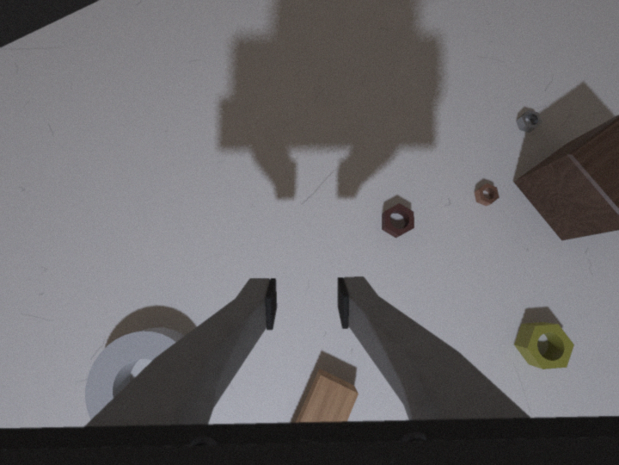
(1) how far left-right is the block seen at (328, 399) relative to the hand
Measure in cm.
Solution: right 1.3 cm
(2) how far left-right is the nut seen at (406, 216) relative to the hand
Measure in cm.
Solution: right 6.8 cm
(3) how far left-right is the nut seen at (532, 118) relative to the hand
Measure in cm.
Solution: right 16.5 cm
